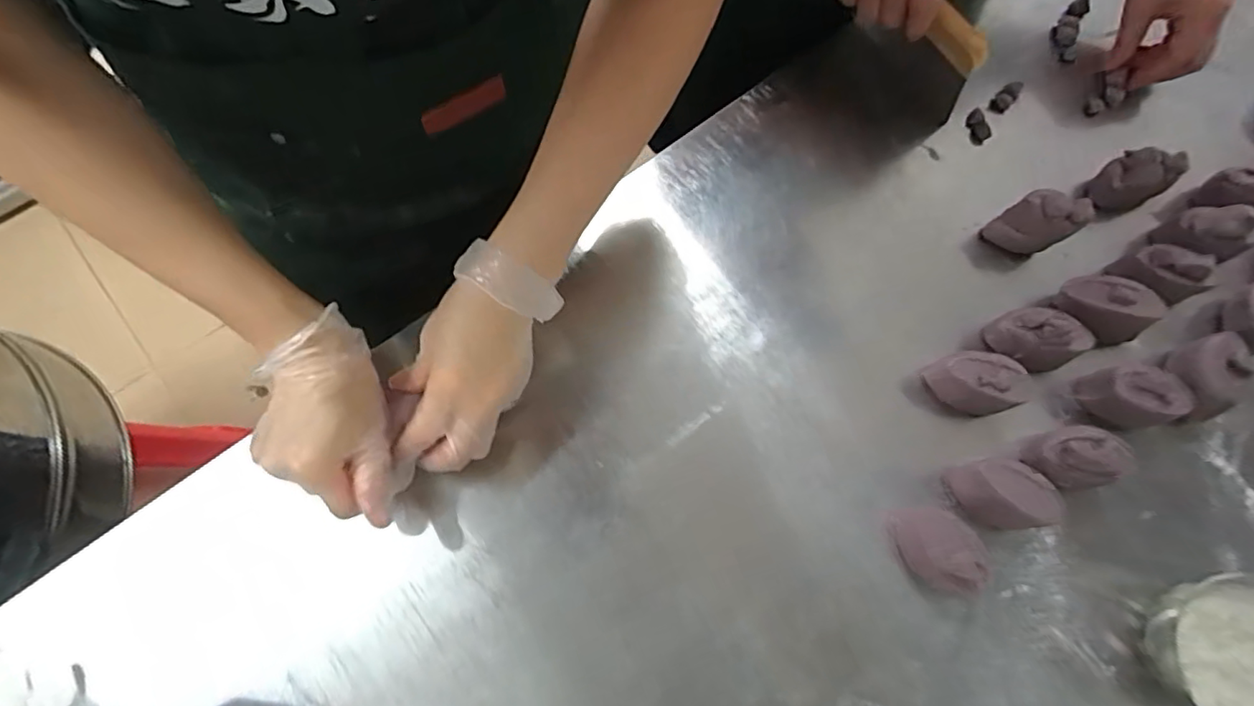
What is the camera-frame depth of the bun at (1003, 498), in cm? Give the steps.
Opposite edges: (947, 492), (1059, 492)
Actual span across the view ≈ 8.3 cm
Apparent span = 1059 − 947 = 112 px
Focal length ≈ 560 px
Depth = focal length × actual span / apparent span = 560 × 8.3 / 112 = 41.5 cm
